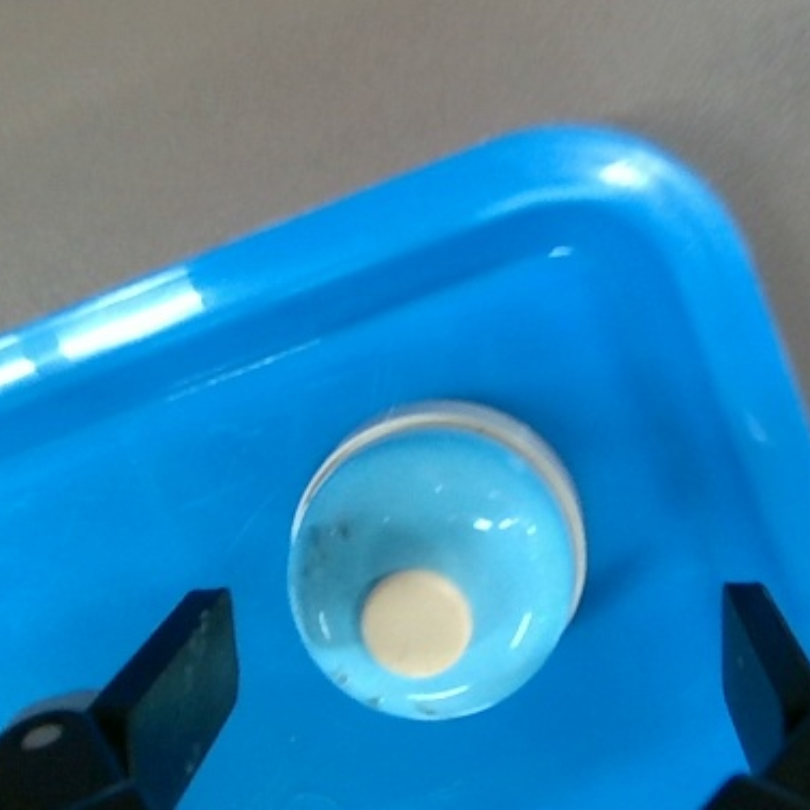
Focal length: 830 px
- Compute the up-down displacement of the bell from the gripper's pointing axis in the gripper's own frame.
- 1.2 centimeters up
- Tell me the sideways distance I'd have to cover to line up with the bell.
- 0.7 centimeters left
